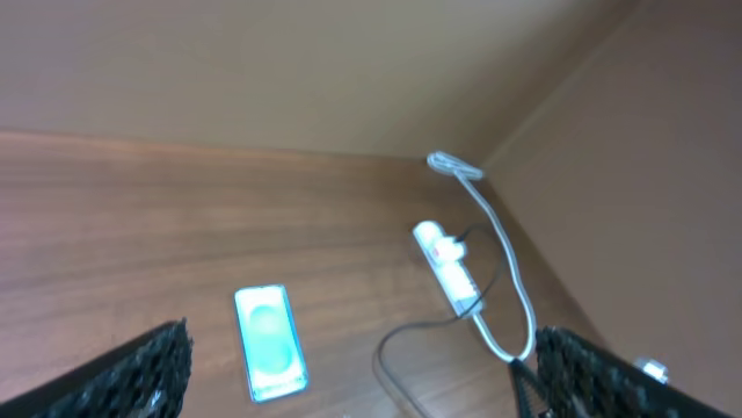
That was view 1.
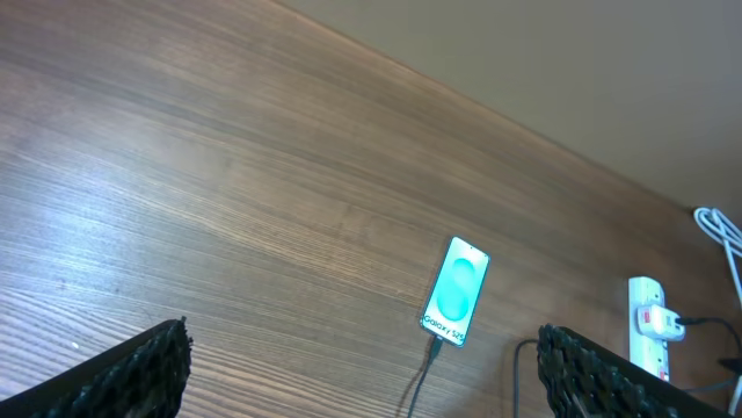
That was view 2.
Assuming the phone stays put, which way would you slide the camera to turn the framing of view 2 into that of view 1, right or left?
Right.
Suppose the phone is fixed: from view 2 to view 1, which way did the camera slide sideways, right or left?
Right.
